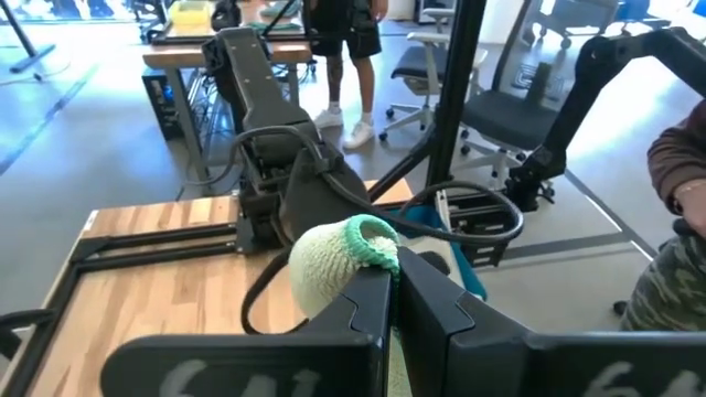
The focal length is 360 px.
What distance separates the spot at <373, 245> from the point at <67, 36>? 5.96 metres.
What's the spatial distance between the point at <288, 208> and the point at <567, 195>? 2.47 metres.
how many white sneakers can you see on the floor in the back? There are two white sneakers.
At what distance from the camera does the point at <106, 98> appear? 3.17 metres.
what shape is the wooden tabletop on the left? It's a flat rectangle, as far as the visible part shows.
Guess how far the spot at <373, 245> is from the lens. 0.10 metres.
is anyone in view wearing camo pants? Yes, the person at the right edge has camo pants on.
